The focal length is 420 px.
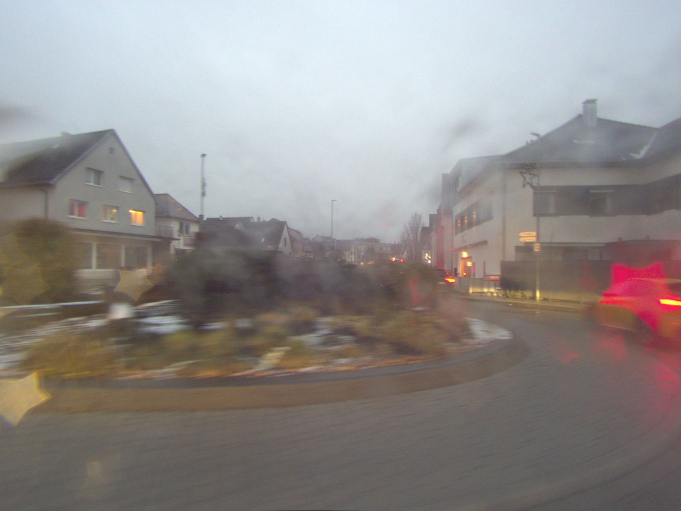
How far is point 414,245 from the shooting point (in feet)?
149

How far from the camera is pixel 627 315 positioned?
32.7ft

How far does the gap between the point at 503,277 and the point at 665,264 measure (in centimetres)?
773

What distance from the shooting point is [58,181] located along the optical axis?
31160 mm

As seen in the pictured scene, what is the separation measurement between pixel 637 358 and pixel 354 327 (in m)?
4.67

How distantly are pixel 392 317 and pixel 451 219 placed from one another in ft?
114

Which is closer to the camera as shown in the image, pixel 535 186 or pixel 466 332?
pixel 466 332

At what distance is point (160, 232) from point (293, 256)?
35.6 m

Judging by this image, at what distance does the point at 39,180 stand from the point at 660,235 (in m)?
41.2

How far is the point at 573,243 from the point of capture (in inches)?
984

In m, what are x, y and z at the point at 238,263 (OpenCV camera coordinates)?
(-1.27, 0.10, 5.15)

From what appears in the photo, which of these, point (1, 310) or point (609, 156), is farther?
point (609, 156)

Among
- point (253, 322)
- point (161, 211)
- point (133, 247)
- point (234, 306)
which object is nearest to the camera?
point (234, 306)

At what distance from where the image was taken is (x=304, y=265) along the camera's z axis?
831 centimetres

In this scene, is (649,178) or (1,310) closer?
(1,310)

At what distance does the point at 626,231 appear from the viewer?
25.0m

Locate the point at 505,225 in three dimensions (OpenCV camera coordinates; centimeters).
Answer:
(971, -172, 2548)

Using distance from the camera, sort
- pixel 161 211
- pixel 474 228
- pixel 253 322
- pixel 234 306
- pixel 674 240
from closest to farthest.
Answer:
pixel 234 306 → pixel 253 322 → pixel 674 240 → pixel 474 228 → pixel 161 211

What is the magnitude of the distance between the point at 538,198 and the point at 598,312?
1574cm

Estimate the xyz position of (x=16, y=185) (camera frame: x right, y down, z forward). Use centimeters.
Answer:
(-2586, -539, 3203)

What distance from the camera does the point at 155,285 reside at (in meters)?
8.41

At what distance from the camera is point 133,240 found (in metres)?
38.1

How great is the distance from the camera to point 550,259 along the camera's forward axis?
71.2 feet
